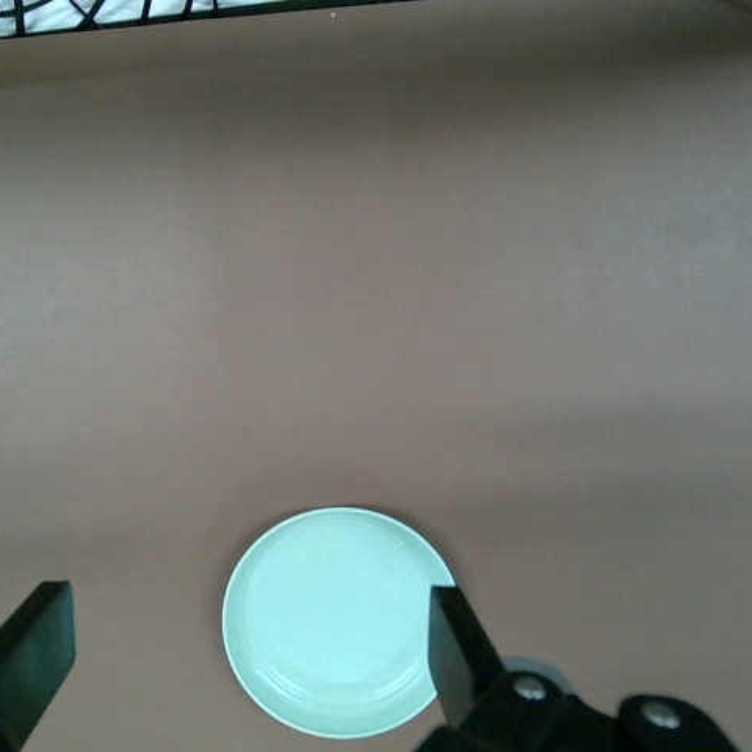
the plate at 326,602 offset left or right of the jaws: 39 mm to the right
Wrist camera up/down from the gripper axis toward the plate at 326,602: down
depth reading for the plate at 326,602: 518 mm
